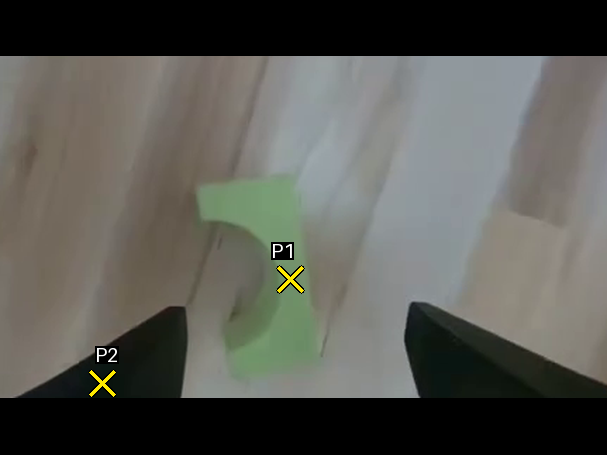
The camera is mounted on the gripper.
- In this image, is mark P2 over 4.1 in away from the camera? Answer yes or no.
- no
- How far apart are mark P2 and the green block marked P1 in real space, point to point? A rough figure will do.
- about 3 in
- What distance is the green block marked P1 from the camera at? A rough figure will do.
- about 6 in
